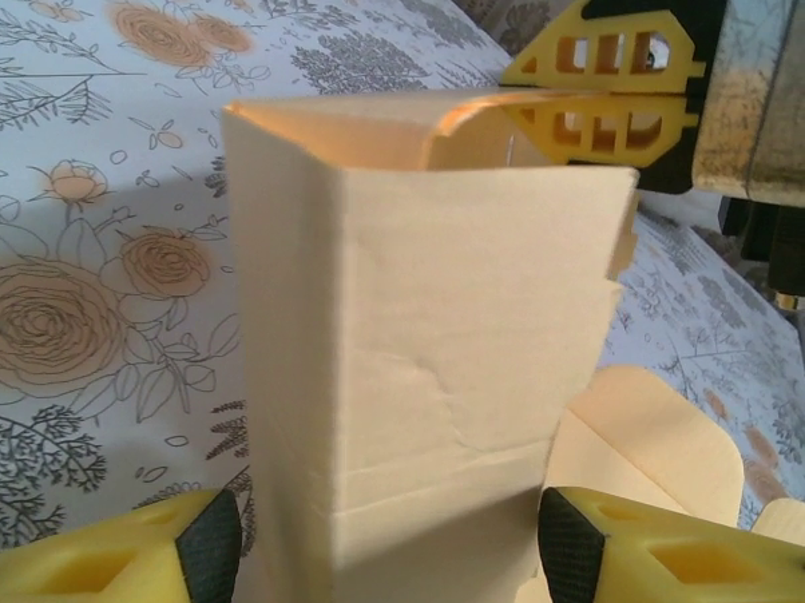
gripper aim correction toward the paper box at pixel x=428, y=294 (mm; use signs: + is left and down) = [-4, -46]
